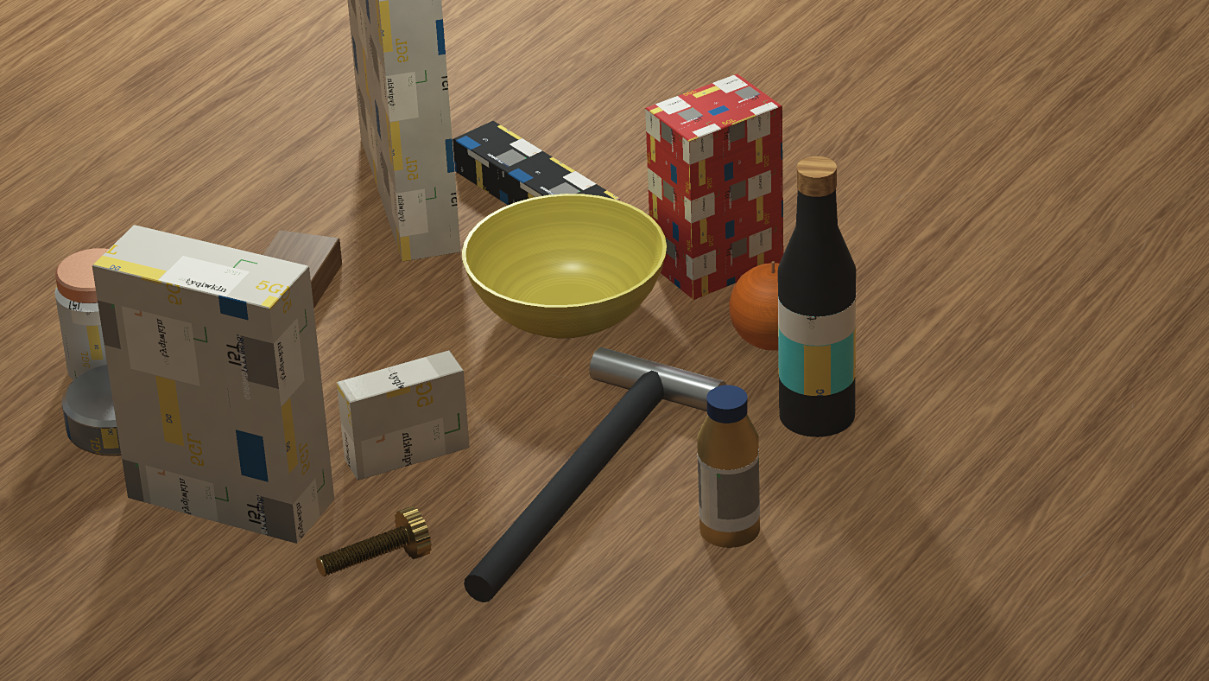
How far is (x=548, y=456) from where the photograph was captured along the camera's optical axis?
2.575m

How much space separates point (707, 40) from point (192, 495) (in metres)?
0.814

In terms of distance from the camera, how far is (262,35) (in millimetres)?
3133

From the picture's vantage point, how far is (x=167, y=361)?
244.8 cm

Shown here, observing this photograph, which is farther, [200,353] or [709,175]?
[709,175]

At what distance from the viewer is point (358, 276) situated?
279.2cm

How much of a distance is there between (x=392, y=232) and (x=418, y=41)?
21.7 cm

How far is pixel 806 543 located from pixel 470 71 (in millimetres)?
765

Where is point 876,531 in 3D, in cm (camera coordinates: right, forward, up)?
(20.5, 248.3, -14.4)

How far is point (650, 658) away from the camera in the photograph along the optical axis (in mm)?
2374

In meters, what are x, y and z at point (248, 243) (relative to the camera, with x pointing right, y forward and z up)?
(-0.307, 2.840, 0.084)

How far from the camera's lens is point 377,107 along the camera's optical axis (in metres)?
2.796

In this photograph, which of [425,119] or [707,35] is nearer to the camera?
[425,119]

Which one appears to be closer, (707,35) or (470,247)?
(470,247)

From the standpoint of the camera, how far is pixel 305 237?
2.793m

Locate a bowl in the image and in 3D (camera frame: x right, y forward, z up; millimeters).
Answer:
(565, 263), at (-33, 2773, 65)

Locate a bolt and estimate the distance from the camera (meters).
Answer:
(370, 548), 2.452 meters

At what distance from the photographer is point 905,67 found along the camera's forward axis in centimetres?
303.8

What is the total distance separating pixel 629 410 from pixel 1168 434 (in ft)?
1.380
